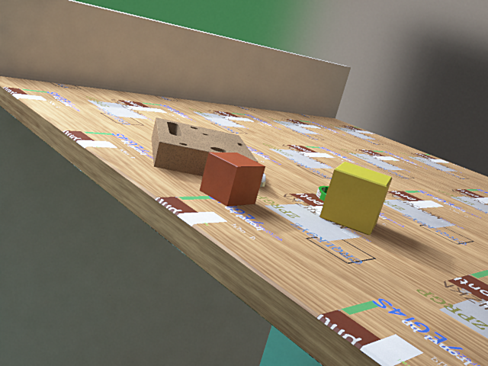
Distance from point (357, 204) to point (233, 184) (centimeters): 12.9 centimetres
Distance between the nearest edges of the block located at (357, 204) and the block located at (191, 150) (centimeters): 8.6 centimetres
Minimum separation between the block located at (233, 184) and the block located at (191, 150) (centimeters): 2.9 centimetres
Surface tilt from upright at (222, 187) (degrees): 0°
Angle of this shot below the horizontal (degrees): 16°
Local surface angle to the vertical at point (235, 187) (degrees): 1°
